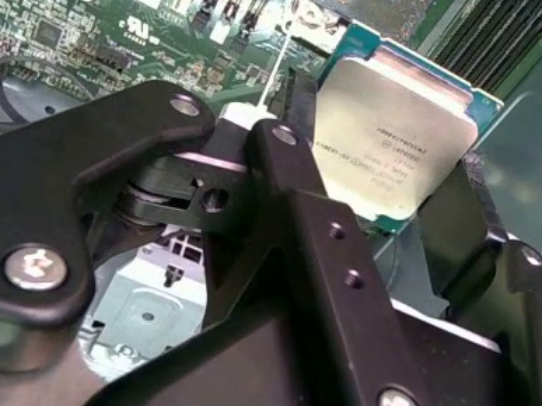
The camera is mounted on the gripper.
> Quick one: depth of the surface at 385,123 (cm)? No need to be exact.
approx. 14cm
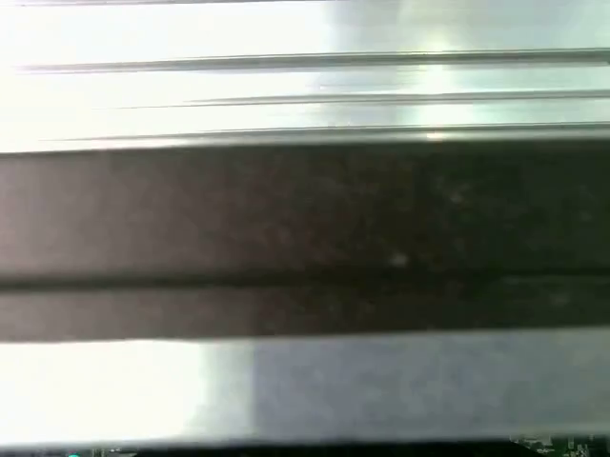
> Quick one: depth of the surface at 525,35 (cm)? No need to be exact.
approx. 20cm
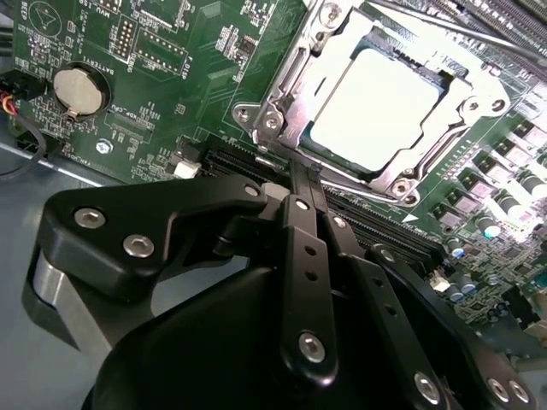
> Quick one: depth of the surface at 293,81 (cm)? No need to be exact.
approx. 14cm
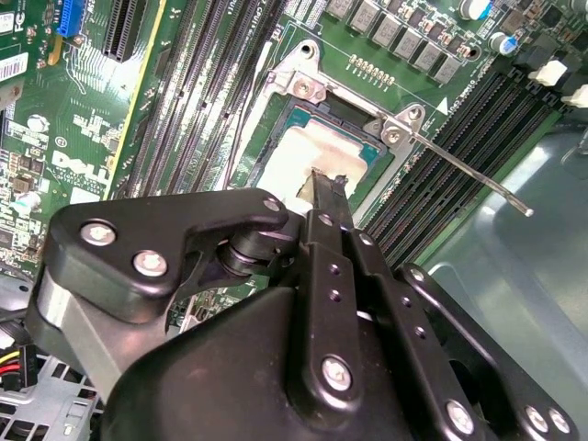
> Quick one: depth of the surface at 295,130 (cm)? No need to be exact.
approx. 16cm
